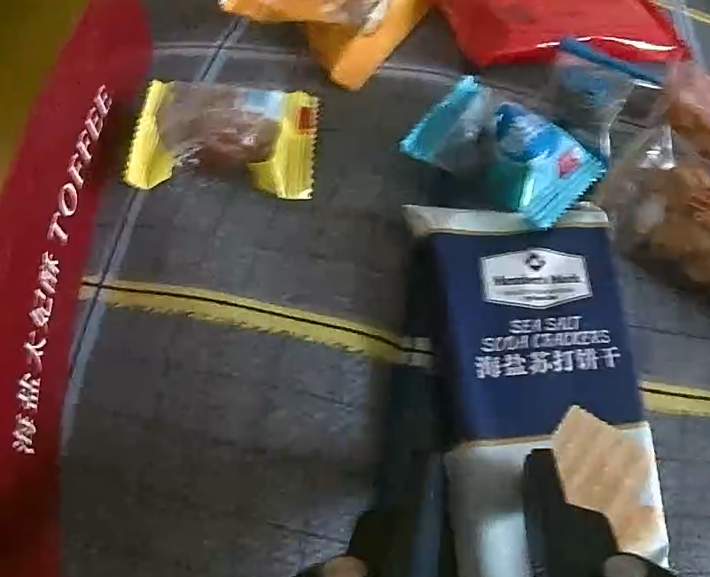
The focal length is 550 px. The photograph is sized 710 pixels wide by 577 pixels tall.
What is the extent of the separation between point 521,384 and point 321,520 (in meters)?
0.06

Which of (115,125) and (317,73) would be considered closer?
(115,125)

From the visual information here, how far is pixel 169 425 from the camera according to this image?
142 mm

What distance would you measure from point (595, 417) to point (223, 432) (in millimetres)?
96

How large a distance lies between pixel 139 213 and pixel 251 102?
5.2 centimetres

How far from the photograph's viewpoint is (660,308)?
153 mm

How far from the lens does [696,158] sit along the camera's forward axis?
0.518 feet

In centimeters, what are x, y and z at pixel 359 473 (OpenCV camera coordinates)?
(0.0, 4.7, 13.5)

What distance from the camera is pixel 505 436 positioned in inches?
4.88

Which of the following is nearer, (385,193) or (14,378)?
(14,378)

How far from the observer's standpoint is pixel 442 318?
0.14m

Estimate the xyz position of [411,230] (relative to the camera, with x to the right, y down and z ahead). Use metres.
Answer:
(0.017, -0.018, 0.165)

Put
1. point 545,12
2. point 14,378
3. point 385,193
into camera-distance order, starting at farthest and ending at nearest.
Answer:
point 545,12, point 385,193, point 14,378

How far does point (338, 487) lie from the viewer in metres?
0.13

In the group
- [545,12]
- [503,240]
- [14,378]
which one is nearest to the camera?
[14,378]

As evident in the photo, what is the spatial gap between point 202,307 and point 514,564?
0.360 ft

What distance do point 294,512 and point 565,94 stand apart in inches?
6.58

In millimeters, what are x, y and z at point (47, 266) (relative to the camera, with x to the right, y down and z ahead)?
(-90, -8, 140)

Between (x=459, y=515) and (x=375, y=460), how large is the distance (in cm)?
2.7

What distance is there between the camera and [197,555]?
12.6 centimetres

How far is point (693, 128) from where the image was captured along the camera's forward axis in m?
0.17

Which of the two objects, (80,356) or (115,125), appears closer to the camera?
(80,356)

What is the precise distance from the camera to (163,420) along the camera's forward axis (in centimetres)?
14.3
